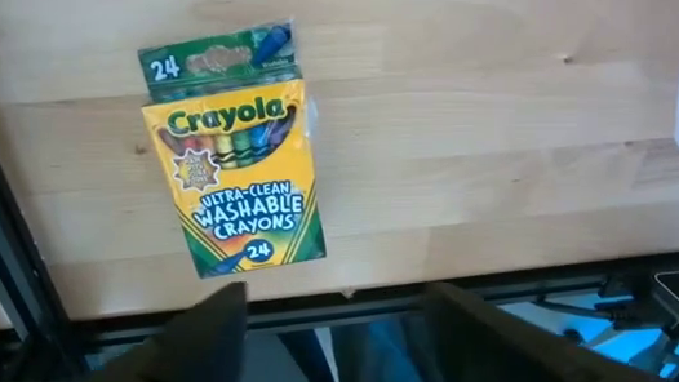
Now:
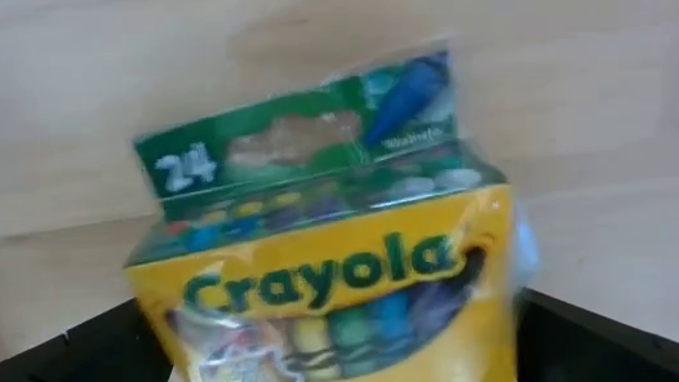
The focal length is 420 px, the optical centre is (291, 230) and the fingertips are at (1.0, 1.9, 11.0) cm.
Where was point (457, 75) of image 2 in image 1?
[294, 36]
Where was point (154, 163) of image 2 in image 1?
[149, 64]
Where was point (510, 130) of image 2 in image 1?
[319, 64]
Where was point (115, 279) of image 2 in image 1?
[116, 130]
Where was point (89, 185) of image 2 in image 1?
[110, 74]
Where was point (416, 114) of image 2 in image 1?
[276, 51]
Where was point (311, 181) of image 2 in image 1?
[227, 79]
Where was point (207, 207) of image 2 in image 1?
[173, 89]
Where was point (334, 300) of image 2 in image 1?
[234, 127]
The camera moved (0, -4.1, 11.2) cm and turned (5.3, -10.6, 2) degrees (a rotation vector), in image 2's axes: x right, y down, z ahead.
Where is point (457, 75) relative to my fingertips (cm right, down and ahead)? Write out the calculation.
Match in image 1: (294, 36)
Lens distortion: small
Corrected for the turn = (294, 36) rotated by (-5.3, 10.6, -2) degrees = (365, 77)
Parallax in x = 365 - 457 = -92 px
Pixels from centre = 365 - 291 = 74 px
Depth = (focal length * move right - pixels from centre * move ahead) / parallax = (420 * 0 - 74 * 11.2) / (-92) = (0 - 828.8) / (-92) = -828.8 / (-92) = 9.0 cm
Right of the camera = (x - centre x) * depth / focal length = (457 - 291) * 9.0 / 420 = 3.6 cm
Down from the camera = (y - centre y) * depth / focal length = (75 - 230) * 9.0 / 420 = -3.3 cm
Offset = (right, down, depth) - fingertips = (3.6, -3.3, 9.0) - (1.0, 1.9, 11.0) = (2.6, -5.2, -2.0) cm
Between the fingers? no
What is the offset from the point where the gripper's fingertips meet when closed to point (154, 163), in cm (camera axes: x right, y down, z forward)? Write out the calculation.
Match in image 1: (149, 64)
Lens distortion: small
Corrected for the turn = (149, 64) rotated by (-5.3, 10.6, -2) degrees = (230, 117)
Parallax in x = 230 - 154 = 76 px
Pixels from centre = 230 - 291 = -61 px
Depth = (focal length * move right - pixels from centre * move ahead) / parallax = (420 * 0 - (-61) * 11.2) / 76 = (0 - (-683.2)) / 76 = 683.2 / 76 = 9.0 cm
Right of the camera = (x - centre x) * depth / focal length = (154 - 291) * 9.0 / 420 = -2.9 cm
Down from the camera = (y - centre y) * depth / focal length = (163 - 230) * 9.0 / 420 = -1.4 cm
Offset = (right, down, depth) - fingertips = (-2.9, -1.4, 9.0) - (1.0, 1.9, 11.0) = (-3.9, -3.3, -2.0) cm
Between the fingers? no
